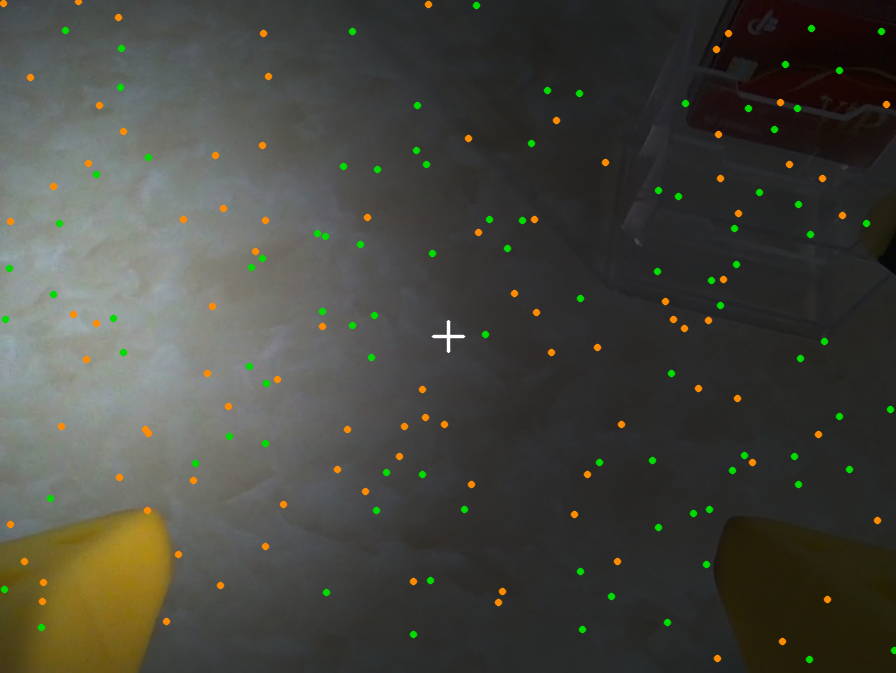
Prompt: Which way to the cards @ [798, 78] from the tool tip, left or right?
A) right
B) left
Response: A

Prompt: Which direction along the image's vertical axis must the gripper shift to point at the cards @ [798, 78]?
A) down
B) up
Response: B

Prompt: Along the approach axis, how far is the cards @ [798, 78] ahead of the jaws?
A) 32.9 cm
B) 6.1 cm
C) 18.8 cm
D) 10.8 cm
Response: C

